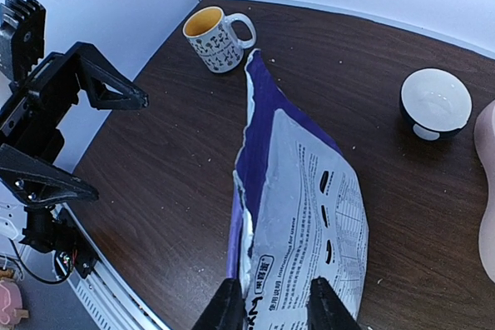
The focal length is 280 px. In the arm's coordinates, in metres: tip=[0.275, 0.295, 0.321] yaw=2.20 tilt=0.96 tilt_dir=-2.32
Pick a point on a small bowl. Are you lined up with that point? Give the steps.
Small bowl: pixel (435, 99)
Spot straight below the gripper: (337, 284)
Offset right in the image ~ 0.195 m
Offset up in the image ~ 0.251 m
Image right, in the arm's axes = (cos(yaw), sin(yaw)) = (cos(2.20), sin(2.20)) = (-0.589, 0.808)
Image up, in the arm's axes = (-sin(yaw), cos(yaw)) = (-0.808, -0.589)
Move = offset right * image right + offset up * image up = 0.195 * (-0.589, 0.808) + 0.251 * (-0.808, -0.589) = (-0.318, 0.010) m
Target = tip + move = (0.275, 0.295) + (-0.318, 0.010) = (-0.043, 0.305) m
Distance to move = sqrt((-0.318)**2 + 0.010**2) = 0.318 m
Lined up (within 0.02 m)? 0.318 >= 0.02, so no
